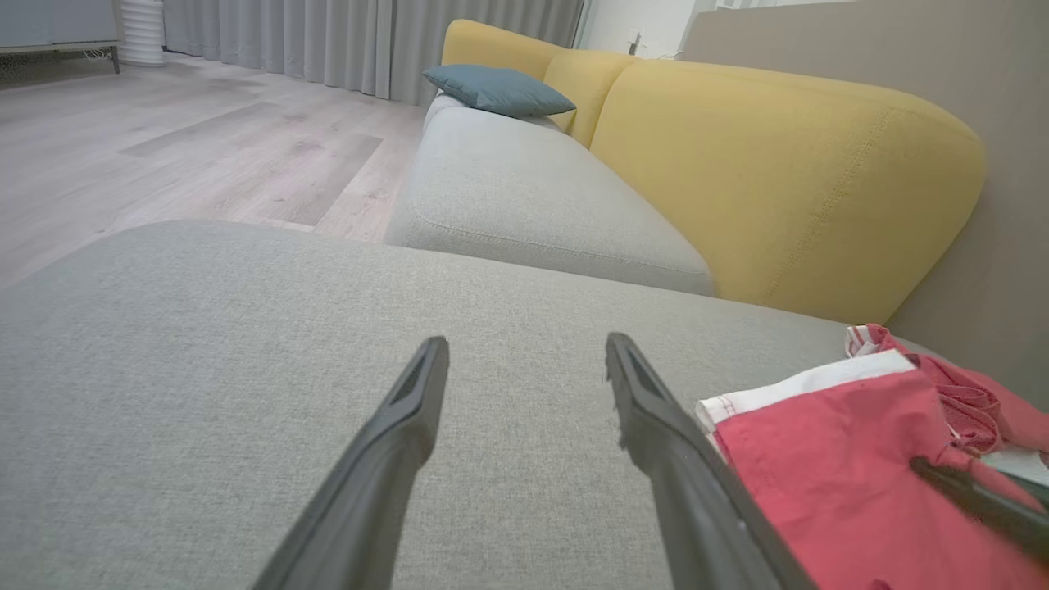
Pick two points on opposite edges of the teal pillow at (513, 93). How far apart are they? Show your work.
True span ≈ 65.2 cm
Edge pixels: (424, 72), (574, 108)
Span in the image = √((574 − 424)² + (108 − 72)²) = 154 px
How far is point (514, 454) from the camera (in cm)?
21.9
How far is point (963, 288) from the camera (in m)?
0.63
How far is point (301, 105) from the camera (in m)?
2.35
